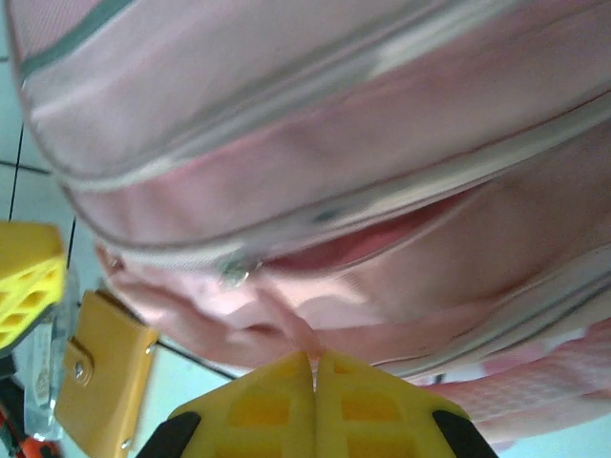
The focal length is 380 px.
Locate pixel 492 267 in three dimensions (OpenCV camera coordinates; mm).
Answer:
(55, 10, 111)

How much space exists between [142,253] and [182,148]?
0.130ft

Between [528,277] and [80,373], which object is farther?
[80,373]

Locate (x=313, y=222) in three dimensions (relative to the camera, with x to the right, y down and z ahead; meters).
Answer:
(0.002, -0.003, 0.103)

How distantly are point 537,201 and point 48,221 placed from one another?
369 millimetres

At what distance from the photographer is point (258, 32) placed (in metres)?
0.101

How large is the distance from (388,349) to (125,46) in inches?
5.02

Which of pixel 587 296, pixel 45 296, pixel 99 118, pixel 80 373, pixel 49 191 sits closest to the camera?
pixel 587 296

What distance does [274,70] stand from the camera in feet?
0.325

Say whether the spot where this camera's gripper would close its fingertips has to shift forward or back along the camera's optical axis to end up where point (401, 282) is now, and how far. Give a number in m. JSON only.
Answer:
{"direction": "forward", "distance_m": 0.024}

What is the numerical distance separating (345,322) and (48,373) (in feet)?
0.950

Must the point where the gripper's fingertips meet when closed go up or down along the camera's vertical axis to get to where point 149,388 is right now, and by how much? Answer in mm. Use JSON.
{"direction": "down", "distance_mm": 76}

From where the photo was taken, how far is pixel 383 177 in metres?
0.096

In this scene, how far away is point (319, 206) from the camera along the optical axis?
4.01 inches

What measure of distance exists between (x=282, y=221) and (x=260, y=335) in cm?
5.8

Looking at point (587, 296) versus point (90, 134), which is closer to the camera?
point (587, 296)

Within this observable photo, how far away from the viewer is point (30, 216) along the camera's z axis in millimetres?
344

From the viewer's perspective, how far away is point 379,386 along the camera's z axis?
0.071 meters

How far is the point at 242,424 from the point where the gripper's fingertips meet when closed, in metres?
0.030

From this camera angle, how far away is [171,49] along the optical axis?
0.112 metres

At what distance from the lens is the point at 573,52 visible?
0.287ft

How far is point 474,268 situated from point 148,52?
0.390 feet

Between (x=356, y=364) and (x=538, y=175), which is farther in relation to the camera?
(x=538, y=175)

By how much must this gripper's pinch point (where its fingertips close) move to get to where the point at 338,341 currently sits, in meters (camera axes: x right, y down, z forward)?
(0.009, 0.002, 0.036)

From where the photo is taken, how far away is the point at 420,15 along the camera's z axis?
85mm

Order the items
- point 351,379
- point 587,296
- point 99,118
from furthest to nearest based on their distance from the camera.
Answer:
point 99,118, point 587,296, point 351,379

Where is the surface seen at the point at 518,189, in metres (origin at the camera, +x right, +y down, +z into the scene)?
(0.061, -0.012, 0.107)
